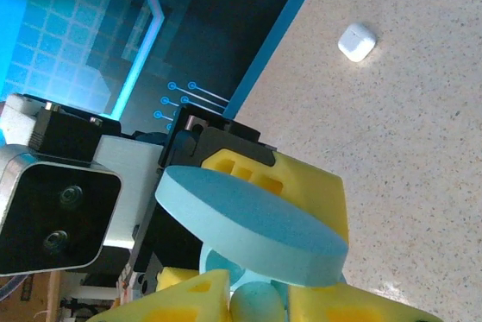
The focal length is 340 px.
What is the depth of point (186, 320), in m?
0.071
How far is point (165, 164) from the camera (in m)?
0.165
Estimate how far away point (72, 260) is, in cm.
13.1
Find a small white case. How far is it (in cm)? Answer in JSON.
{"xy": [357, 41], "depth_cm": 46.5}
